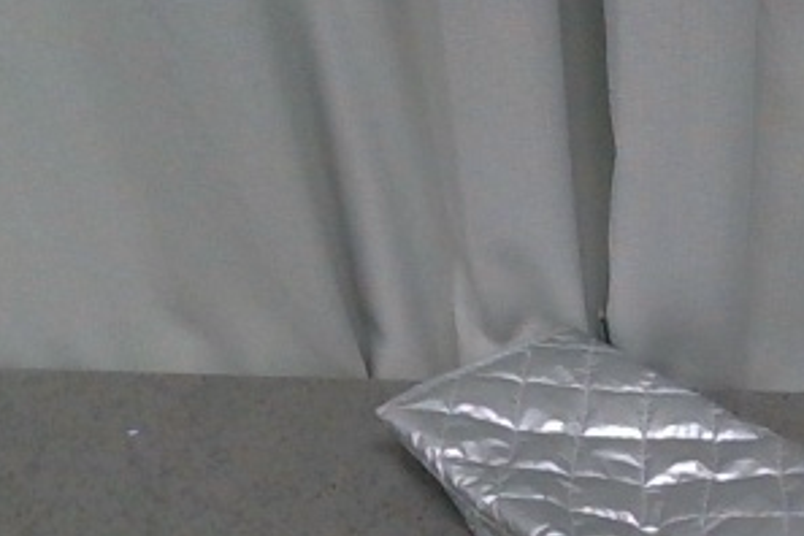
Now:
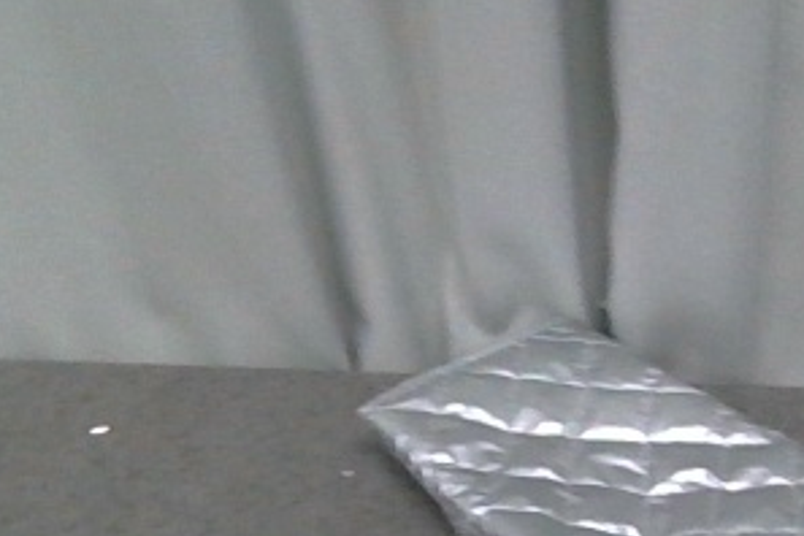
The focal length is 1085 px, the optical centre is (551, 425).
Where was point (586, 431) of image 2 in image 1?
[587, 429]
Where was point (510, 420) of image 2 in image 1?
[516, 420]
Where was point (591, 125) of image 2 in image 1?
[590, 146]
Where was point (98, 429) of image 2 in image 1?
[132, 431]
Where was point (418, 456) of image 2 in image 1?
[432, 450]
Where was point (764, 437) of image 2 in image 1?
[752, 433]
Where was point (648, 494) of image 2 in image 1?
[645, 484]
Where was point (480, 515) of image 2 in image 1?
[489, 503]
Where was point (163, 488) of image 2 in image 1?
[194, 484]
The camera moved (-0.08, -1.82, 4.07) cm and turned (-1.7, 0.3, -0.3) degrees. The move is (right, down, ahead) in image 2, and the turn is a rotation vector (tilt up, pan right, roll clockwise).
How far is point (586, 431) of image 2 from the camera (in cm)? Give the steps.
In image 1: (587, 429)
Lens distortion: small
With the camera's turn undone = (587, 429) rotated by (1.7, -0.3, 0.3) degrees = (581, 397)
Shift in y = 397 - 431 = -34 px
Pixels from centre = 397 - 425 = -28 px
Depth = (focal length * move down - pixels from centre * move ahead) / shift = (1085 * (-1.82) - (-28) * 4.07) / (-34) = (-1974.7 - (-113.96)) / (-34) = -1860.74 / (-34) = 54.7 cm
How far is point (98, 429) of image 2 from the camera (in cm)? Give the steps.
In image 1: (132, 431)
Lens distortion: small
With the camera's turn undone = (132, 431) rotated by (1.7, -0.3, 0.3) degrees = (125, 397)
Shift in y = 397 - 429 = -32 px
Pixels from centre = 397 - 425 = -28 px
Depth = (focal length * move down - pixels from centre * move ahead) / shift = (1085 * (-1.82) - (-28) * 4.07) / (-32) = (-1974.7 - (-113.96)) / (-32) = -1860.74 / (-32) = 58.1 cm
